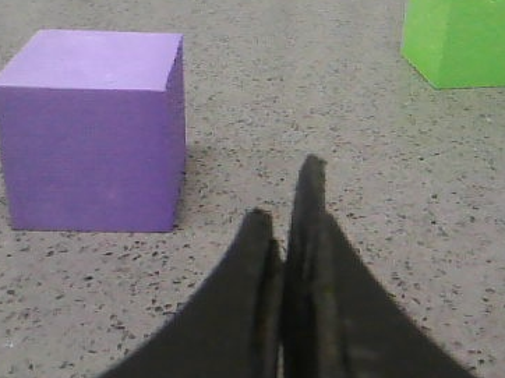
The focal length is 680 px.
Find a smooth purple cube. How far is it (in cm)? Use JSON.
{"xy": [94, 130], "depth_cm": 24.2}
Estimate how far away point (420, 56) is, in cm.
42.2
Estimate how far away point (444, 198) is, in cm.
29.4
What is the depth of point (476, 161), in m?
0.33
